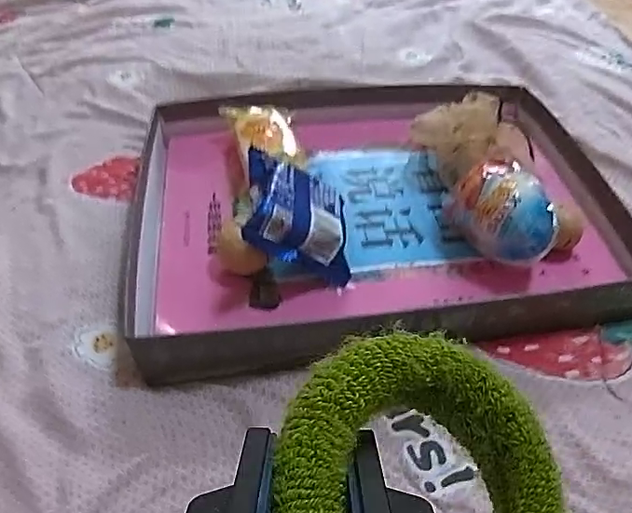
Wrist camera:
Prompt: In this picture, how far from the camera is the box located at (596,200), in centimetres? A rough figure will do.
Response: 36

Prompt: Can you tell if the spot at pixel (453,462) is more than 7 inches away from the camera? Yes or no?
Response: yes

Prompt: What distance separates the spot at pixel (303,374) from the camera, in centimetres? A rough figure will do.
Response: 29

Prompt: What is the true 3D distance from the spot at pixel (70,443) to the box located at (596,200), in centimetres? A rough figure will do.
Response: 36

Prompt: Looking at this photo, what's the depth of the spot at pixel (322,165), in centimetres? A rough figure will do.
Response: 41

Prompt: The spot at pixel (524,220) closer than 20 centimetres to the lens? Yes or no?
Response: no

